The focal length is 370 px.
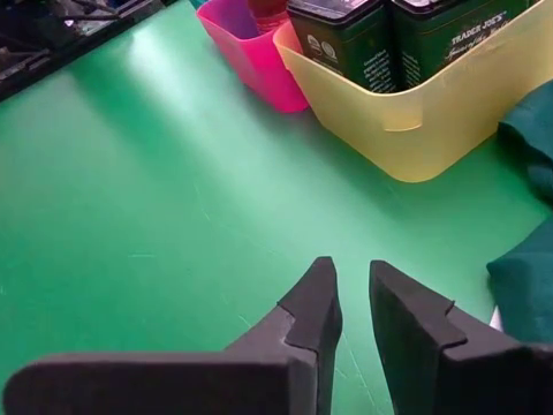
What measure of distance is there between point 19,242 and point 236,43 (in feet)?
0.812

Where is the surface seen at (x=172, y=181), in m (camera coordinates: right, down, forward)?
(-0.081, -0.020, 0.303)

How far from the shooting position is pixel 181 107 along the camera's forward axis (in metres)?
0.381

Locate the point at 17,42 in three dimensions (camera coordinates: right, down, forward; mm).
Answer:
(-401, -258, 629)

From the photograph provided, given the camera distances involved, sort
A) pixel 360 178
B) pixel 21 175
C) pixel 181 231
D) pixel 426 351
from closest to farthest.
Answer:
1. pixel 426 351
2. pixel 360 178
3. pixel 181 231
4. pixel 21 175

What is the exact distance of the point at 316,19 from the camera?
0.191 m

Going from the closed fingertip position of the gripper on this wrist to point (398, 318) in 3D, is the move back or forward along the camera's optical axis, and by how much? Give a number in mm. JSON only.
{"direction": "back", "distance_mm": 32}

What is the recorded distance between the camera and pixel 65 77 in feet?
1.929

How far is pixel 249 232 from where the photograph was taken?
234 millimetres

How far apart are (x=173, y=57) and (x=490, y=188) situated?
1.363ft

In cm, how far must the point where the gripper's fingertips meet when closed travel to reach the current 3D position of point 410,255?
8.5

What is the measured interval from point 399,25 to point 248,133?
0.154 meters

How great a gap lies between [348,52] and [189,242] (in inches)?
5.94

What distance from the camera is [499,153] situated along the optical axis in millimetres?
195

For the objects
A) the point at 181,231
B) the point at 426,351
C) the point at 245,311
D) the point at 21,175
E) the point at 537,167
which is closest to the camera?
the point at 426,351

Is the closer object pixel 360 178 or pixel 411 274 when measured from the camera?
pixel 411 274

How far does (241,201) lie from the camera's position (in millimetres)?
257

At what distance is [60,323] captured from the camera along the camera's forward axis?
25.1 cm

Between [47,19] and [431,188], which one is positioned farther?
[47,19]

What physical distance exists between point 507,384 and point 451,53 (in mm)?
173

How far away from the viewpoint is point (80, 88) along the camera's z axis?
0.533 meters

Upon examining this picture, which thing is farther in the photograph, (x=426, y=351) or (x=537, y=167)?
(x=537, y=167)

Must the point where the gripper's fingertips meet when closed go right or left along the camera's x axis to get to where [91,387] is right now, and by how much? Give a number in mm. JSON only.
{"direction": "left", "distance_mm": 40}

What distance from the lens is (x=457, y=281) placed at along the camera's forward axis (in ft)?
0.530

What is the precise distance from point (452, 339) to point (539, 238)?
0.128 m

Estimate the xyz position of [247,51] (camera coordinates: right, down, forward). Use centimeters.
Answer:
(-1.9, -10.3, 25.0)

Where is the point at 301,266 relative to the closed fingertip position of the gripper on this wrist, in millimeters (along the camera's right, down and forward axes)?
(-9, 13, 95)
